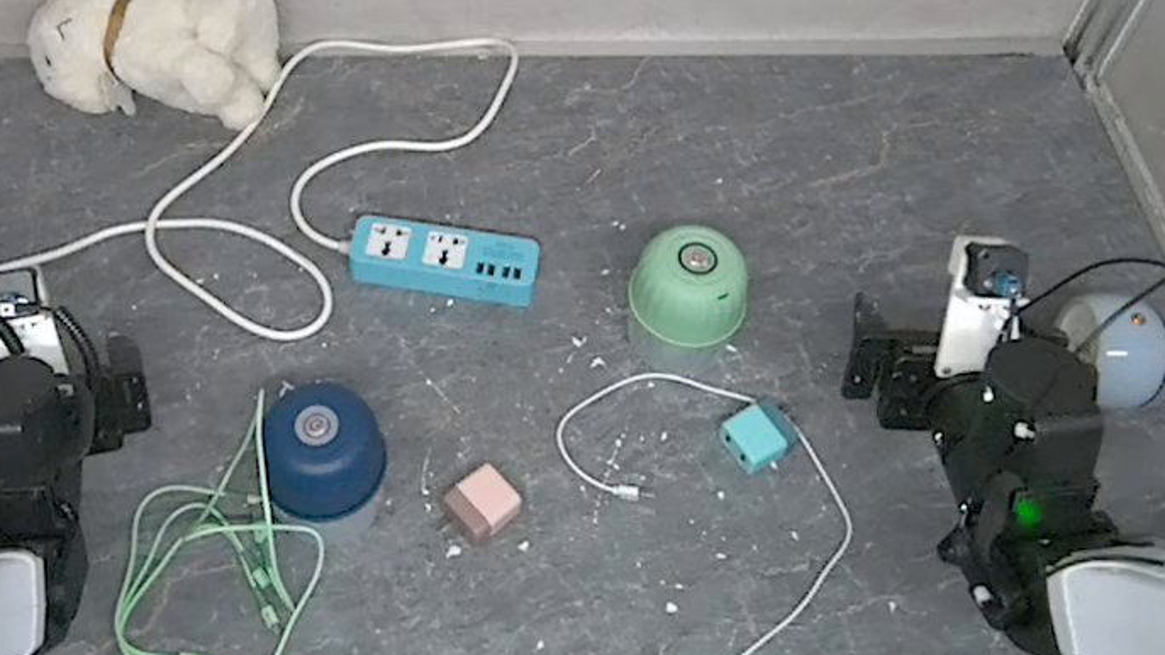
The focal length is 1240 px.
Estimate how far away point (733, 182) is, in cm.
113.3
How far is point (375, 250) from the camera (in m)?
1.048
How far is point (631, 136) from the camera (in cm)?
116.7
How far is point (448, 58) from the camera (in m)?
1.231
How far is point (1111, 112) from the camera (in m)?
1.255
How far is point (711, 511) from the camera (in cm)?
93.0
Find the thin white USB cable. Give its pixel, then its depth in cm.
(823, 470), 94.6 cm
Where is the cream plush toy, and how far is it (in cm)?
(216, 58), 110.7 cm
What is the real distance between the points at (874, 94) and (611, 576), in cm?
56.4
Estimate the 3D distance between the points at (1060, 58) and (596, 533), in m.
0.726
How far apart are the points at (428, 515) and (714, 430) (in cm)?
23.3
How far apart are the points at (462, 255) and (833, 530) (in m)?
0.359
